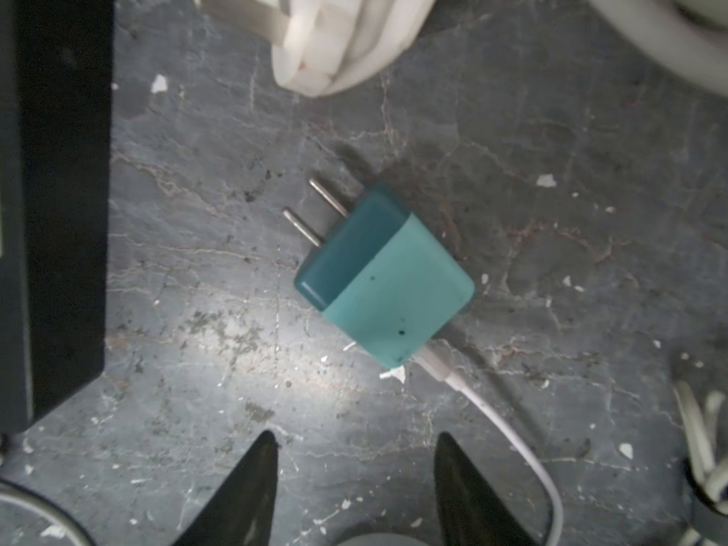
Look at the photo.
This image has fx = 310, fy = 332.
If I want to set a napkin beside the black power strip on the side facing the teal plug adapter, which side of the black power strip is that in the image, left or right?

right

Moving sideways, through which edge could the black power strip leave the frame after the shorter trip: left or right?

left

